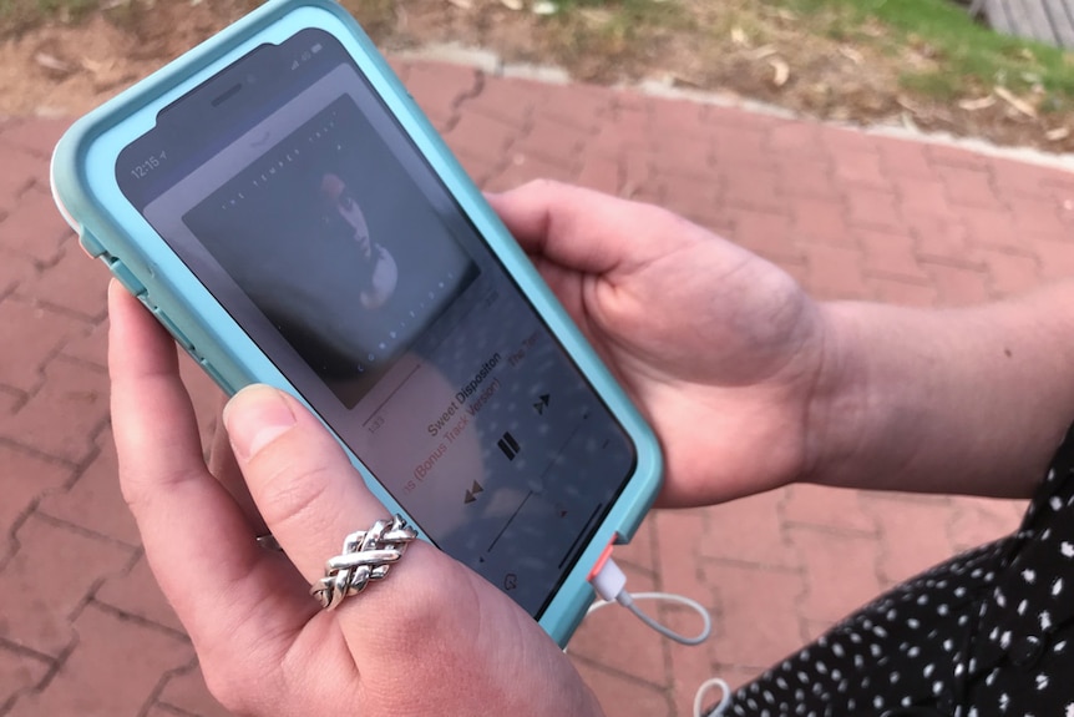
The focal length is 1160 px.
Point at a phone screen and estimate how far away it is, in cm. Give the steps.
Position in the image: (385, 309)
Edge pixels: (206, 85), (579, 549)
Size in pixels = √((579 − 206)² + (549 − 85)²) = 595 px
Real size ≈ 12.3 cm
Distance = focal length × real size ÷ size in pixels = 1160 × 12.3 ÷ 595 = 24.0 cm
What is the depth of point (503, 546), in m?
0.246
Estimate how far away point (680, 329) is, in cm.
28.7
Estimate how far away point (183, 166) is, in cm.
21.3
